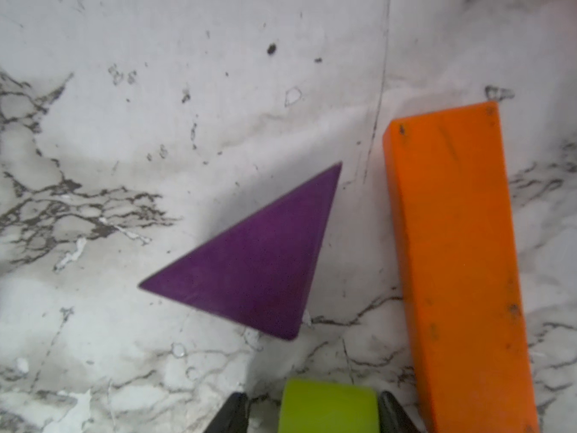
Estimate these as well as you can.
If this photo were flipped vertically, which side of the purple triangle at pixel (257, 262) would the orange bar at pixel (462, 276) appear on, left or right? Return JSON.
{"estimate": "right"}
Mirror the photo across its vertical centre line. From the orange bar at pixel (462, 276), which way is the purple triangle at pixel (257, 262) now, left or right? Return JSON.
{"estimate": "right"}
